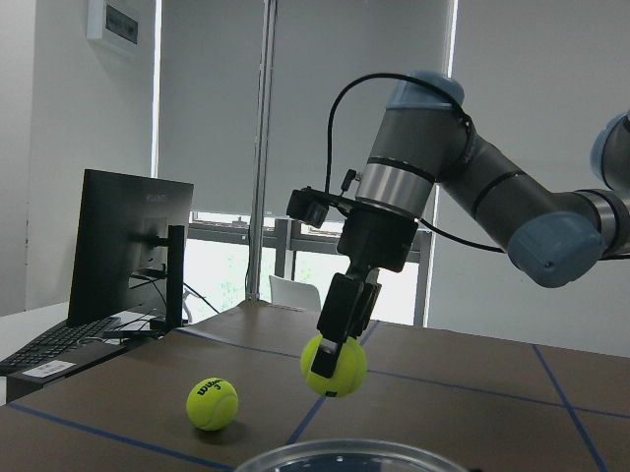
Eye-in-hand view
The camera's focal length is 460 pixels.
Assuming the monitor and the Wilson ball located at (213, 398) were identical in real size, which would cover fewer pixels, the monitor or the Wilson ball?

the monitor

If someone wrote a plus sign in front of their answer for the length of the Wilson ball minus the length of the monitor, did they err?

yes

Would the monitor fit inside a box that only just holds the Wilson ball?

no

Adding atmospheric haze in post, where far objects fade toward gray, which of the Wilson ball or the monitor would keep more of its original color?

the Wilson ball

